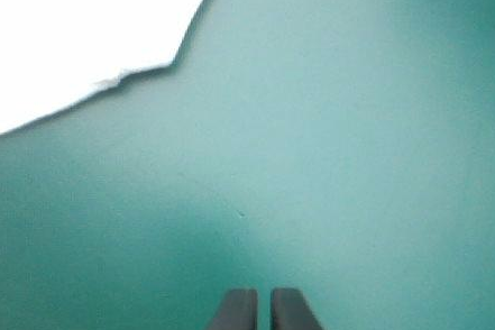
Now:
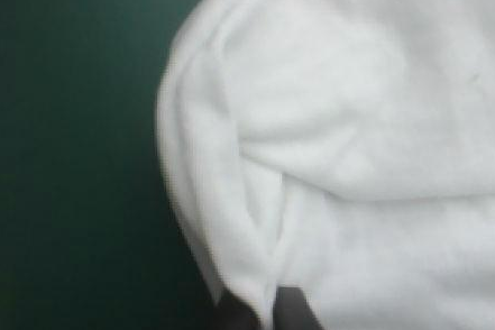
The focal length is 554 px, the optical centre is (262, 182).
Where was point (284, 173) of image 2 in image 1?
out of view
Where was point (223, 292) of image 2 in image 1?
on the gripper
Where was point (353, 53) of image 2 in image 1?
out of view
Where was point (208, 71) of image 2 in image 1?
out of view
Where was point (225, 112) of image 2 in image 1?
out of view
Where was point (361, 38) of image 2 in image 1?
out of view
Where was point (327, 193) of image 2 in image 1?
out of view
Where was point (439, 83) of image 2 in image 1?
out of view
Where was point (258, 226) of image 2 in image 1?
out of view
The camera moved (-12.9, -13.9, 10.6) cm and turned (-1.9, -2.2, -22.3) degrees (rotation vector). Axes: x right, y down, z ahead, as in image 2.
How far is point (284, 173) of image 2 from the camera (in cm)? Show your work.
Same point in image 1: out of view, so can't triangulate
Depth by eye: about 12.7 cm
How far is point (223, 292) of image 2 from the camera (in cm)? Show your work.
Same point in image 1: it moves with the camera, so can't triangulate
Depth by eye: about 11.4 cm
